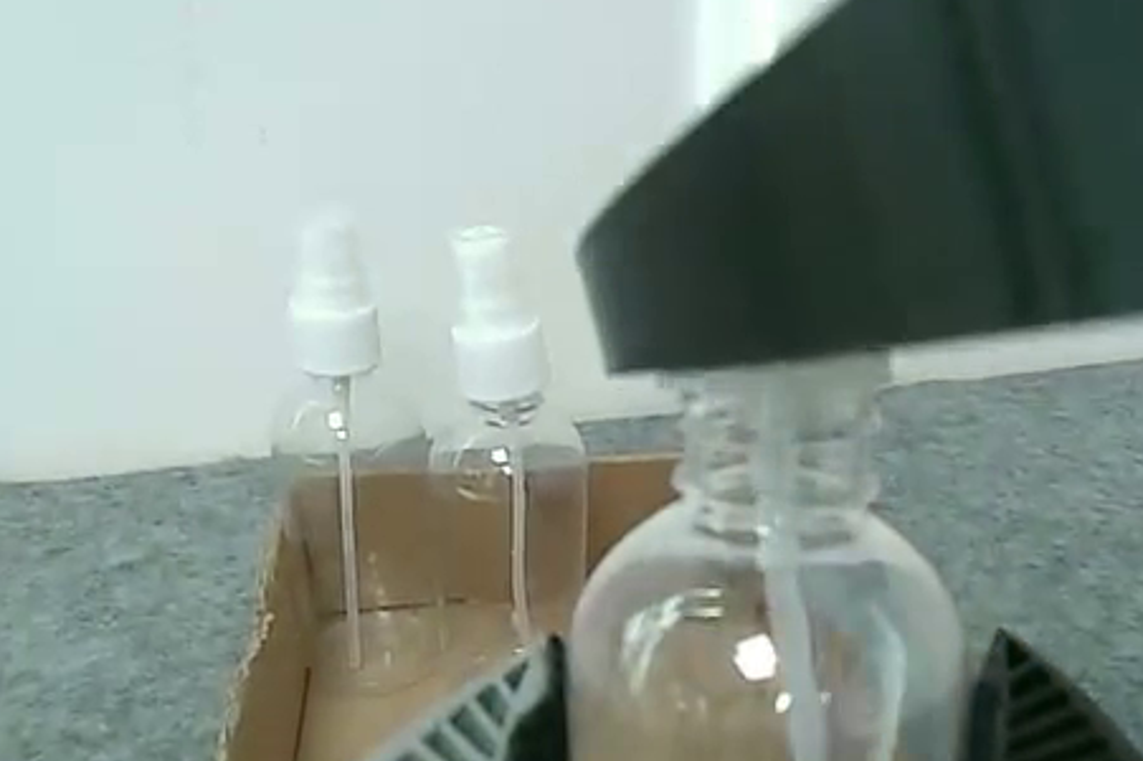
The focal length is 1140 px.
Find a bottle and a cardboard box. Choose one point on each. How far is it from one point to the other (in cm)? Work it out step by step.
Bottle: at (769, 686), depth ≈ 11.5 cm
Cardboard box: at (295, 729), depth ≈ 32.7 cm
Offset across the image ≈ 13.3 cm
Depth offset = 32.7 - 11.5 = 21.2 cm
Distance = √(offset across the image² + depth offset²) = √(13.3² + 21.2²) = 25.0 cm
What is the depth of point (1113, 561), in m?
0.44
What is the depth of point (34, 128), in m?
0.41
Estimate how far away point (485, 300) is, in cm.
29.6
